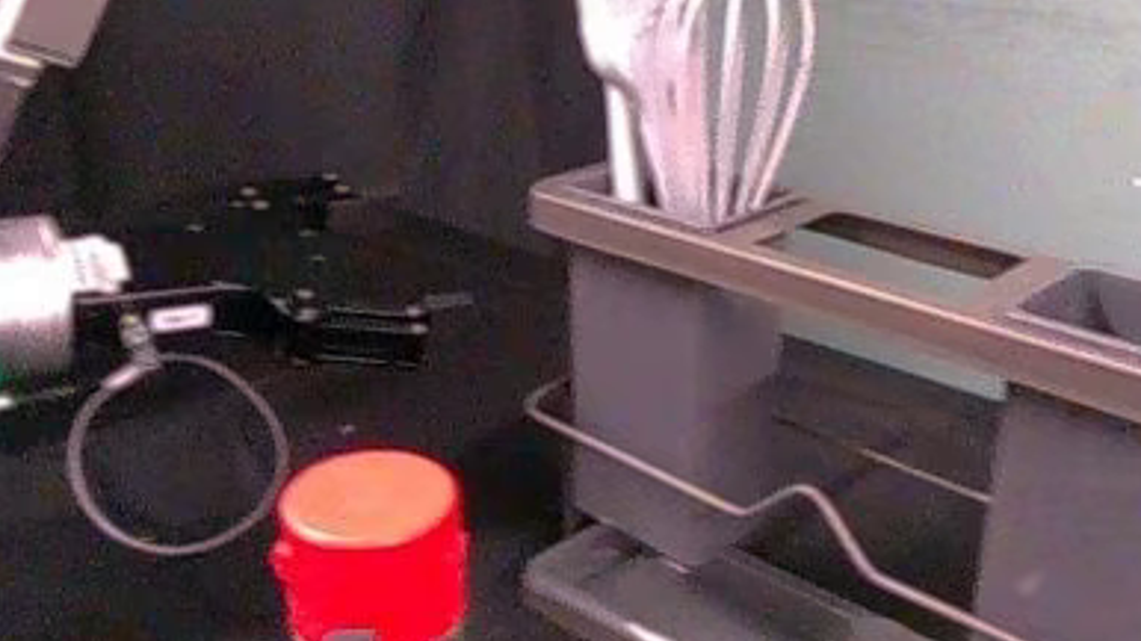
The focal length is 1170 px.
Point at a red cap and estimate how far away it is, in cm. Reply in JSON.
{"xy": [373, 544], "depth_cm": 17.5}
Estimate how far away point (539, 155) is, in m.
1.046
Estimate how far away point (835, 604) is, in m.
0.407
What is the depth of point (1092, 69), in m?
0.798
